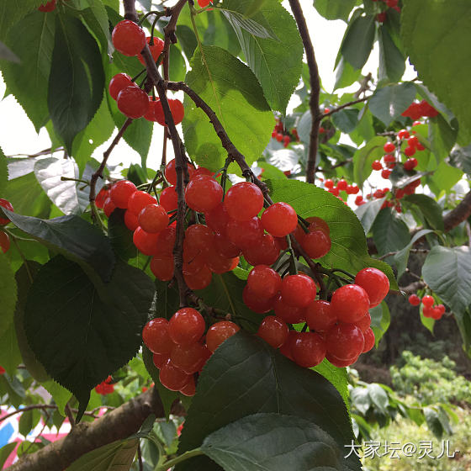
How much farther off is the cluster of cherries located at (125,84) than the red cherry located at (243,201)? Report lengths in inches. 4 inches.
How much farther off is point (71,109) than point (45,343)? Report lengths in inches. 3 inches.
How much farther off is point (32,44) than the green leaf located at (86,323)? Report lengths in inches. 3 inches.
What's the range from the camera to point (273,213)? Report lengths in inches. 10 inches.
